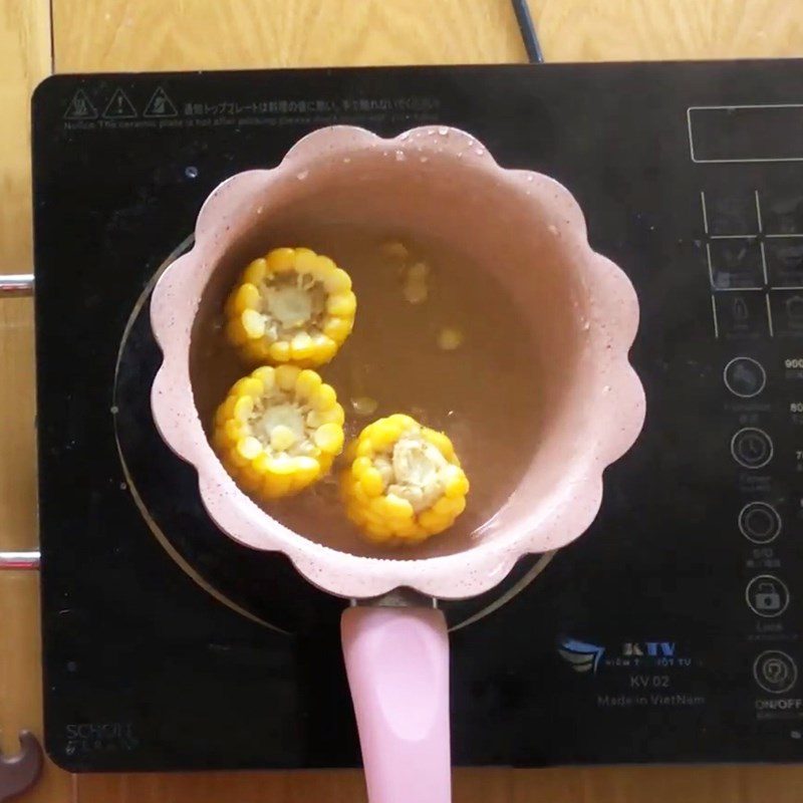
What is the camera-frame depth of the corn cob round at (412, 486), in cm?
48.6
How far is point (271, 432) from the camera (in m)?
0.488
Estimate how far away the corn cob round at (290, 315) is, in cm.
50.6
